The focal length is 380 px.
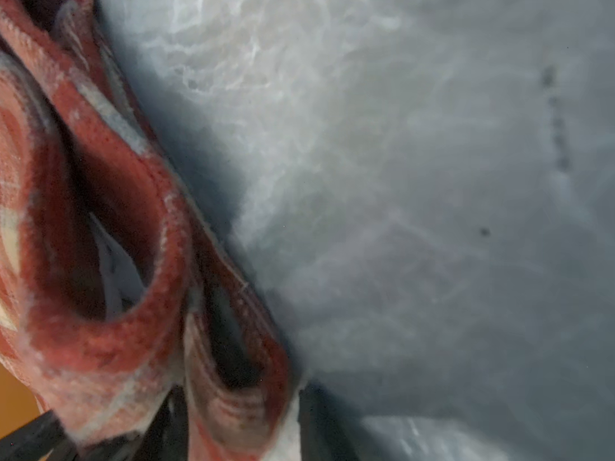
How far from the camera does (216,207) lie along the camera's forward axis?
10.8cm

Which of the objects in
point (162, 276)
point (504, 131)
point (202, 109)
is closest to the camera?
point (504, 131)

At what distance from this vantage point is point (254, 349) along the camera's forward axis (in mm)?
97

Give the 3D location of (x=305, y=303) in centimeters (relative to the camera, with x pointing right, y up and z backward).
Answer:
(-0.1, -1.6, -9.4)

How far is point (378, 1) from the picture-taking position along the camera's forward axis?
63 millimetres

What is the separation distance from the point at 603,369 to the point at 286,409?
0.214 ft

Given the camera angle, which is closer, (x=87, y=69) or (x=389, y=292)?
(x=389, y=292)

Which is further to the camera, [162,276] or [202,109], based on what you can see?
[202,109]

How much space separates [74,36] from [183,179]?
6.0cm

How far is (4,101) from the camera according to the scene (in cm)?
10.2

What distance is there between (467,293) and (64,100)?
105 millimetres

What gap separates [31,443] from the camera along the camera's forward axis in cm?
9.7

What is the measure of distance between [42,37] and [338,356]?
11.6 cm

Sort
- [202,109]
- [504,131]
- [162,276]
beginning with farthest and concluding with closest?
1. [202,109]
2. [162,276]
3. [504,131]

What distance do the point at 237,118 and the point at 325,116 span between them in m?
0.03

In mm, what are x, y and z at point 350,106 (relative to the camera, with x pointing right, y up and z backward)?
(8, 22, -72)

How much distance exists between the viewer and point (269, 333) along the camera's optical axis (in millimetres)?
100

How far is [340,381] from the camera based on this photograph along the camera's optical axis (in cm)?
9.3

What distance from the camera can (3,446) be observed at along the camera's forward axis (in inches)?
3.75

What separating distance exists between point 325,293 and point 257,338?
2.2 cm

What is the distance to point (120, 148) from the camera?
0.09 m

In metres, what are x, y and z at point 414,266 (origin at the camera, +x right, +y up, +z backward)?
(0.018, -0.006, -0.073)

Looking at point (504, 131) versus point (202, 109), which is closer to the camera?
point (504, 131)
